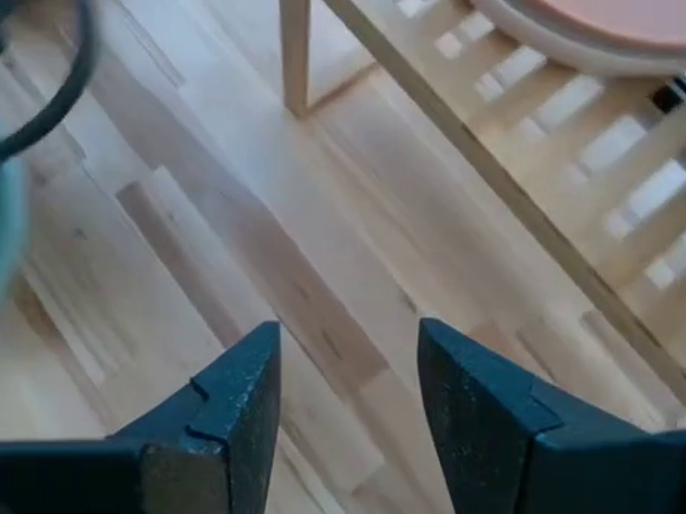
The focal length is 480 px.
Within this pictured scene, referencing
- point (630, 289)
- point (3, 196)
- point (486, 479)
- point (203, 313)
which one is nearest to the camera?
point (486, 479)

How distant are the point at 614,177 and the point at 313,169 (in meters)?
0.222

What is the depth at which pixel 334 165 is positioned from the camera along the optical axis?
387 millimetres

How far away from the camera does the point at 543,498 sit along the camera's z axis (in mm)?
63

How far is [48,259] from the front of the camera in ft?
1.128

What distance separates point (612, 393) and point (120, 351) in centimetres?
36.2

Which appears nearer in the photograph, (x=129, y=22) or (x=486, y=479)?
(x=486, y=479)

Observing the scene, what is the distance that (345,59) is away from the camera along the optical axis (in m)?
0.406

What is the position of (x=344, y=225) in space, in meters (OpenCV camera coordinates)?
(0.000, -0.024, 0.376)

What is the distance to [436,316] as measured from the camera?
14.47 inches

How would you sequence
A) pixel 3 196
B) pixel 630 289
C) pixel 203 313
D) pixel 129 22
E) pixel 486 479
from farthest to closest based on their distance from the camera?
pixel 129 22 > pixel 203 313 > pixel 3 196 > pixel 630 289 > pixel 486 479

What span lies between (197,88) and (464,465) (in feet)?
1.248

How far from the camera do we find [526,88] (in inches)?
8.75

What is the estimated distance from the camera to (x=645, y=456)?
4.7 centimetres

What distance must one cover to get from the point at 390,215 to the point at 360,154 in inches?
2.20

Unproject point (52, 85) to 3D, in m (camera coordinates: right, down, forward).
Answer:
(-0.240, -0.142, 0.376)

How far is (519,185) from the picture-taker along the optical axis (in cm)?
21.2

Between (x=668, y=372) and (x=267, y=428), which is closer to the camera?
(x=267, y=428)

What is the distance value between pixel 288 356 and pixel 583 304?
22.9 centimetres

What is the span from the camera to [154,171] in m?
0.369

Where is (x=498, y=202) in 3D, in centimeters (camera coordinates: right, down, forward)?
(12.3, -4.4, 39.5)

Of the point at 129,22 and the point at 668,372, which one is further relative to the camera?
the point at 129,22

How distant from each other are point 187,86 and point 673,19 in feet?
1.059
